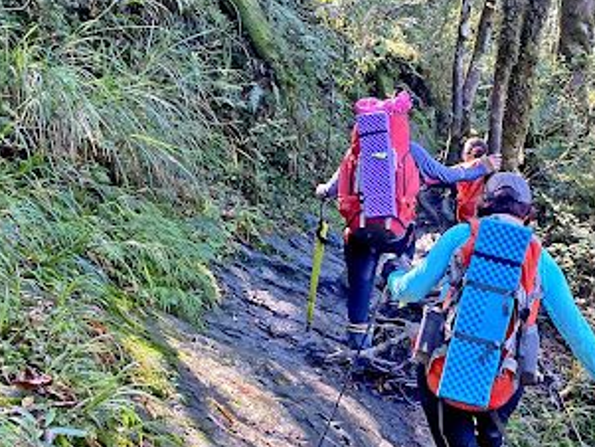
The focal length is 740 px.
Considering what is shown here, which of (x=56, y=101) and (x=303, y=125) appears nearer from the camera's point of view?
(x=56, y=101)

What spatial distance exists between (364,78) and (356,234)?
9.00 m

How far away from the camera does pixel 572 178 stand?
396 inches

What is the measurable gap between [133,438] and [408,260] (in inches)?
156

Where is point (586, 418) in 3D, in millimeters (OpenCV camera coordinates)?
(2845, 1929, 6921)

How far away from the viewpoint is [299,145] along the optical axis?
11467 mm

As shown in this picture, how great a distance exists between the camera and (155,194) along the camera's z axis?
743 centimetres

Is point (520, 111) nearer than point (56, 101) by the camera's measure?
No

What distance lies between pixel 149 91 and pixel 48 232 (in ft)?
9.79

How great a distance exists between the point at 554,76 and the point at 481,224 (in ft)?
32.0

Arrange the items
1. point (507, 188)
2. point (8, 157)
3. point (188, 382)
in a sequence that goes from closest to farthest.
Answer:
point (507, 188) < point (188, 382) < point (8, 157)

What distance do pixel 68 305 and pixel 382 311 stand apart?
4.03 metres

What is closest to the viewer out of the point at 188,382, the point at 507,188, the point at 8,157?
the point at 507,188

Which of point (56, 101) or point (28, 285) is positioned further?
point (56, 101)

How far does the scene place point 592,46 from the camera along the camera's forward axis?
526 inches

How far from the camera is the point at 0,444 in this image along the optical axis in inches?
118

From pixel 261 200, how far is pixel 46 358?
6197 millimetres

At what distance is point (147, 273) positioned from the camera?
5802 millimetres

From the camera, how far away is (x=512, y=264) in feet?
12.4

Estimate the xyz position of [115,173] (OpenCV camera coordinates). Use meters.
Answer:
(-1.57, -0.43, 7.09)

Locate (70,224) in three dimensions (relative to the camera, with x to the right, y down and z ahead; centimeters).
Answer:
(-159, 2, 572)

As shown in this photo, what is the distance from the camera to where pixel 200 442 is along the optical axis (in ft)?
13.6

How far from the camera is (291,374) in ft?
19.9
